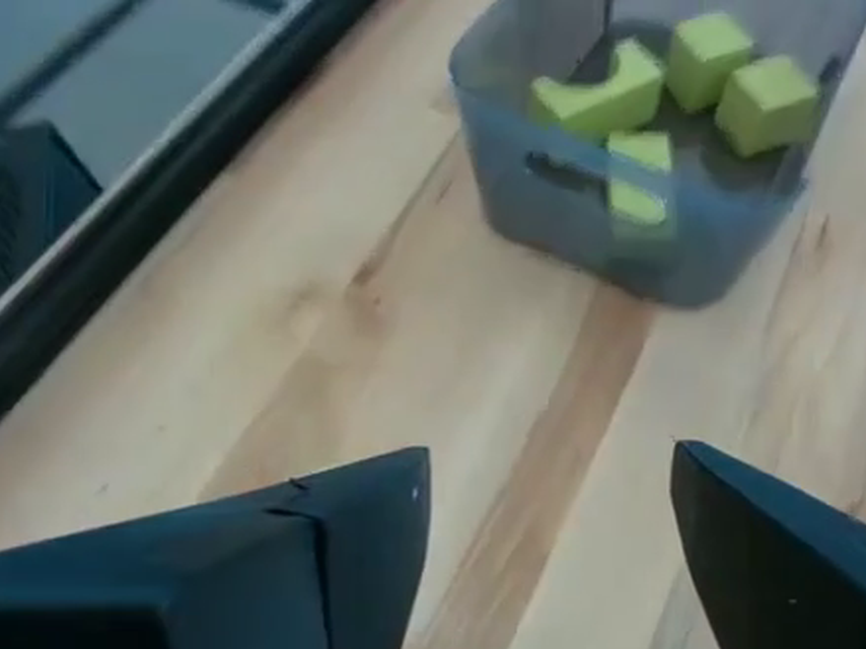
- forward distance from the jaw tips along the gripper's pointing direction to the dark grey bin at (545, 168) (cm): 15.2
